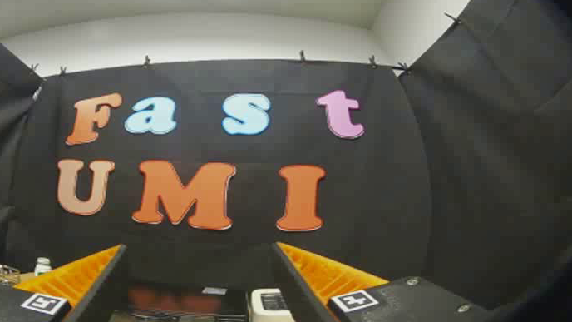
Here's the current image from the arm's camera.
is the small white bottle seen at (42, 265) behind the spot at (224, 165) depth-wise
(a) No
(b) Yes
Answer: (a)
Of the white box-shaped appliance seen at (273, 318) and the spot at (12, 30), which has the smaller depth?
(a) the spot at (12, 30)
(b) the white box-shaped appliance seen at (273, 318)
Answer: (b)
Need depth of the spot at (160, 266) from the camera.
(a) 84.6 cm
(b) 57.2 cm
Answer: (a)
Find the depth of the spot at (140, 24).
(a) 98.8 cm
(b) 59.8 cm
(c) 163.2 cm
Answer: (c)
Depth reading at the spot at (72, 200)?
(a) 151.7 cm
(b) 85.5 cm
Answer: (b)
